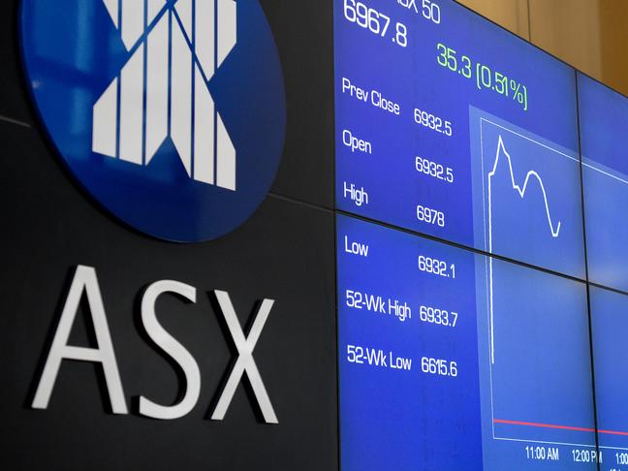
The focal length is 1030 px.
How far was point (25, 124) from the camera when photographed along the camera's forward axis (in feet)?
8.18

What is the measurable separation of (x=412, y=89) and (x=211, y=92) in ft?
3.28

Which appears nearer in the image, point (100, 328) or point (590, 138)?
point (100, 328)

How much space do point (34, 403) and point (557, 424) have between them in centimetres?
234

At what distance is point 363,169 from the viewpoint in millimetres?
3439

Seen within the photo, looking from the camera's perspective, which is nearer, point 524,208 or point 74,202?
point 74,202

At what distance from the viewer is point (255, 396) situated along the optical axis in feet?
9.48

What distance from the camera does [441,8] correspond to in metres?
3.96

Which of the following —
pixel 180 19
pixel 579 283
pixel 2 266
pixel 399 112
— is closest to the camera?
pixel 2 266

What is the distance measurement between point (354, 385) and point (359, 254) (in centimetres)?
43

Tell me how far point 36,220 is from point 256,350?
78 centimetres

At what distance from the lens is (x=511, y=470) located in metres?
3.76

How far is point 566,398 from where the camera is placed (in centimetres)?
411

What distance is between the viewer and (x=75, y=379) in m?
2.47

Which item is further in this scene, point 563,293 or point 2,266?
point 563,293

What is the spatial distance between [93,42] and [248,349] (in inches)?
37.0

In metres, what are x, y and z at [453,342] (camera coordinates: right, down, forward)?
(0.49, 0.38, 3.62)

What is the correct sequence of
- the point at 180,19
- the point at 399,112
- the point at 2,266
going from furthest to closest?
the point at 399,112 → the point at 180,19 → the point at 2,266

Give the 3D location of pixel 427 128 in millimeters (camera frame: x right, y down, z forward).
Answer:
(415, -390, 3744)

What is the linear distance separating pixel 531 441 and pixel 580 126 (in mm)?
1495

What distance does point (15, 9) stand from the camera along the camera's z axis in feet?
8.21

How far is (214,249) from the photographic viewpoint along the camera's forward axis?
2.90m

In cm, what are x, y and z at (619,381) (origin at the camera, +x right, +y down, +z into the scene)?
(133, 63, 446)
